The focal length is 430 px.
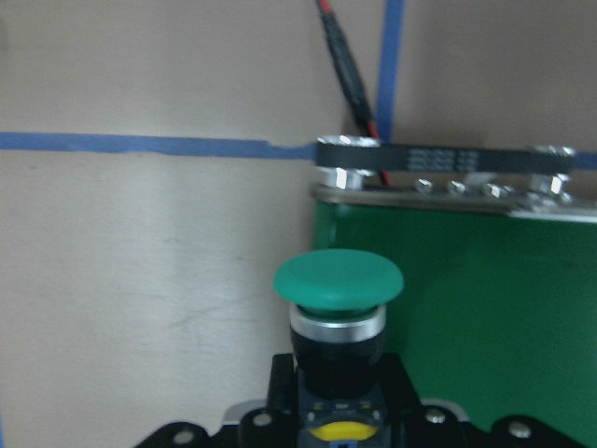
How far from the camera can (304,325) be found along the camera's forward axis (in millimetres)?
126

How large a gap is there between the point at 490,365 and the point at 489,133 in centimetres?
12.4

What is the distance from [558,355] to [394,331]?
7.4 centimetres

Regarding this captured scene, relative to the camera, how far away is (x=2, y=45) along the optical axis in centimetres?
23.1

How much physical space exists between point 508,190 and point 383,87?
0.279ft

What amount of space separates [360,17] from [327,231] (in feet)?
0.398

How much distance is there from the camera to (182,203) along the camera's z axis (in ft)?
0.820

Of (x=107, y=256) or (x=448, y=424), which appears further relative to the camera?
(x=107, y=256)

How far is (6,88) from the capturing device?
0.775ft

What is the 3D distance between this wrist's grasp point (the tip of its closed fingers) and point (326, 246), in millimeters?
53

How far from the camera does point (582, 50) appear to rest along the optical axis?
0.228 meters

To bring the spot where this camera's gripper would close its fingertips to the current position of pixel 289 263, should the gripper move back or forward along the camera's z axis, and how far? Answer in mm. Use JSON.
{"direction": "back", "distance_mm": 25}

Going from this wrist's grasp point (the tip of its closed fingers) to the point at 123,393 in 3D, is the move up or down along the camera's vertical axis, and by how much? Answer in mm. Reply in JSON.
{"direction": "down", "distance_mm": 51}

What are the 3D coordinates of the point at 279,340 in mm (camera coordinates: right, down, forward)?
(-13, 71, 270)

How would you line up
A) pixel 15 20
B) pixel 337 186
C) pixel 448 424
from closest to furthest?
pixel 448 424
pixel 337 186
pixel 15 20

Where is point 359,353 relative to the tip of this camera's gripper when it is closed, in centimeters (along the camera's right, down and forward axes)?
(0.5, -2.0, -3.5)

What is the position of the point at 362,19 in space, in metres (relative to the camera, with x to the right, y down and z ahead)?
(0.032, -0.108, 0.226)

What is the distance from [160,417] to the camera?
11.19 inches

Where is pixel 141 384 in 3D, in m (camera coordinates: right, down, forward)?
(-0.103, 0.102, 0.279)

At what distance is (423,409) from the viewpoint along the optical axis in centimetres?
11.6

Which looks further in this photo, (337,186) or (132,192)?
(132,192)

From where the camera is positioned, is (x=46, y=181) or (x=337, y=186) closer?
(x=337, y=186)

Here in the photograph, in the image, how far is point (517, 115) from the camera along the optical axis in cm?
23.6

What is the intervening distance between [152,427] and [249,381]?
7.4 centimetres

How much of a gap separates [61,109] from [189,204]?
0.284 ft

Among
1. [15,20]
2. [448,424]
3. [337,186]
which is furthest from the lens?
[15,20]

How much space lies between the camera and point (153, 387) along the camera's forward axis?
0.279 metres
